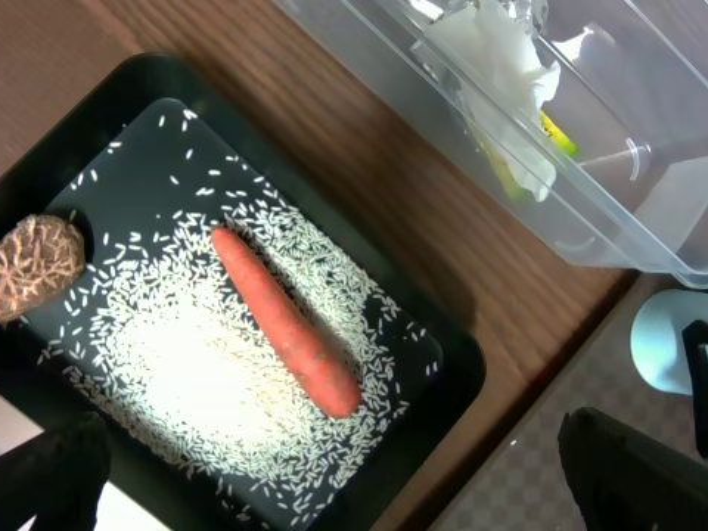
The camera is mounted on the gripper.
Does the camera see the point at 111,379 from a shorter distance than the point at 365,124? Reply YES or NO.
YES

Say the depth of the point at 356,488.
304 millimeters

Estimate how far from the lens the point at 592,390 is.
351 millimeters

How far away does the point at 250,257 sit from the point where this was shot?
281 millimeters

